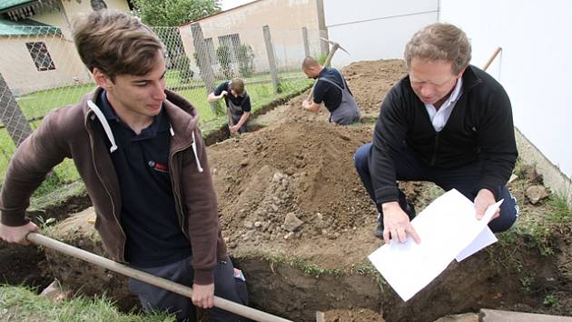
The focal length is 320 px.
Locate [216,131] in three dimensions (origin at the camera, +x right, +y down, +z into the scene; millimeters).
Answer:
(-1059, -450, 4934)

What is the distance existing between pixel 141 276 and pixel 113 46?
1164 mm

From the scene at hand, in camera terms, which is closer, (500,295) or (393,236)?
(393,236)

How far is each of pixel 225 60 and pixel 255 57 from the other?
2061mm

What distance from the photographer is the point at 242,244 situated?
7.63ft

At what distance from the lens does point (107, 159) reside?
1.42 m

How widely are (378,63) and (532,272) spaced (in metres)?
9.82

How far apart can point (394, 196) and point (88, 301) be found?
195 cm

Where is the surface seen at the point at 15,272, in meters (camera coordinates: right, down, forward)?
(-2.47, 1.02, 2.95)

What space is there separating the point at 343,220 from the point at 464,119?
43.3 inches

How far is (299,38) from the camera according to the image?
1148cm

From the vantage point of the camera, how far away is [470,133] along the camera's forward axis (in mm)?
1694

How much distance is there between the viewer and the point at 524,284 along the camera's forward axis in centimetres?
204

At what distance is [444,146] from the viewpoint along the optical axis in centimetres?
181

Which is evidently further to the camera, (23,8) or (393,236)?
(23,8)

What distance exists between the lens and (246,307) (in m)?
1.65

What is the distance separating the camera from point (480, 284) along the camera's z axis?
6.84 feet

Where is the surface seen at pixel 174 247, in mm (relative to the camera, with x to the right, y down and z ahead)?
(-628, 489, 1825)

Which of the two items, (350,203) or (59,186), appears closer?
(350,203)

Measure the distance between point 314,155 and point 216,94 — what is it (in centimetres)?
305

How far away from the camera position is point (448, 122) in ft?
5.47

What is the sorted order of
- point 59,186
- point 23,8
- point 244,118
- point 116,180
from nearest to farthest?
point 116,180 < point 59,186 < point 244,118 < point 23,8

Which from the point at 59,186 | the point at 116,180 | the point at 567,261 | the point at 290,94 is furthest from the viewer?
the point at 290,94
